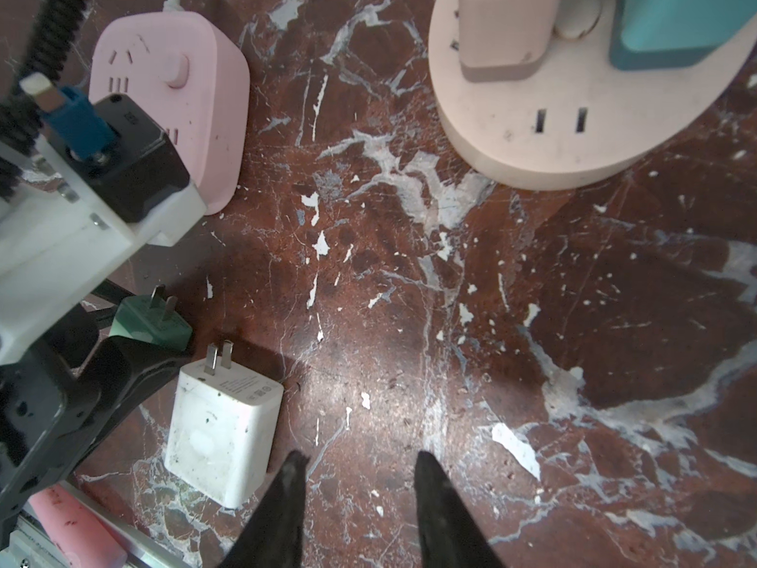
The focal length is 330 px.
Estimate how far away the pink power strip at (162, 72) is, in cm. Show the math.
True size ≈ 10.2 cm
Edges: (112, 22), (242, 152)
Apparent size = sqrt((242 - 112)^2 + (152 - 22)^2) = 184 px
Distance = focal length * true size / apparent size = 330 * 10.2 / 184 = 18.3 cm
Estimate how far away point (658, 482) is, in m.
0.134
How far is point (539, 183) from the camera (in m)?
0.132
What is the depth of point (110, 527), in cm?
24.9
